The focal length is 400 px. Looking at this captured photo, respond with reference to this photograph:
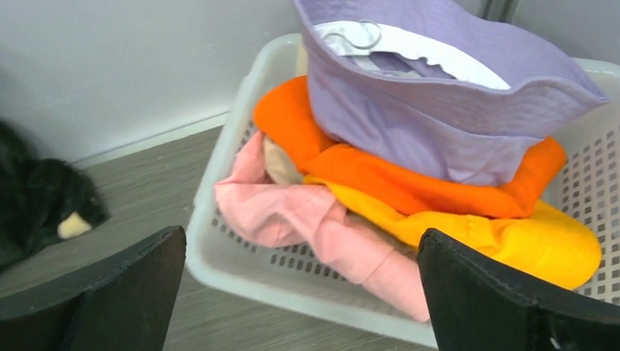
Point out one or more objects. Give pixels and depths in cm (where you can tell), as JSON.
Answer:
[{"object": "orange hat", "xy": [400, 179], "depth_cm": 29.7}, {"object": "yellow hat", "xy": [521, 240], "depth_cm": 29.9}, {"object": "white basket", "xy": [288, 282]}, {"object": "lavender hat", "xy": [437, 119], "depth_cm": 27.7}, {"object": "pink hat", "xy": [308, 220], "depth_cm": 28.7}]

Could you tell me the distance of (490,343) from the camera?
0.091 m

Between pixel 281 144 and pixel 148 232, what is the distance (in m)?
0.209

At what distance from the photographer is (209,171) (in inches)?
13.88

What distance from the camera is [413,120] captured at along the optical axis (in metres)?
0.287

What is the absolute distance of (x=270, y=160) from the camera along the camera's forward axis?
38.0 cm

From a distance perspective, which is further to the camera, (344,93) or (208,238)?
(208,238)

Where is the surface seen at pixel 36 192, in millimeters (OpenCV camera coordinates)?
(-319, 19, 459)

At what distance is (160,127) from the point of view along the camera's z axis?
20.32 inches

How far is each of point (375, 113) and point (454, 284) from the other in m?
0.202

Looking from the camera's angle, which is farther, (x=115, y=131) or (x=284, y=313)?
(x=115, y=131)

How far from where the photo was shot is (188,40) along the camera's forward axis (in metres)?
0.429

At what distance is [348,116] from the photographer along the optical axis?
0.314 meters

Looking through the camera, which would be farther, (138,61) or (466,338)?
(138,61)

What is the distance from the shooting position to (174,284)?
0.138 m

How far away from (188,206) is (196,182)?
0.101ft

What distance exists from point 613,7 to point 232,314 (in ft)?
1.451

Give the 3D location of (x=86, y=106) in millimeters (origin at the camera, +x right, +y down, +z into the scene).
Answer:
(-260, -81, 463)
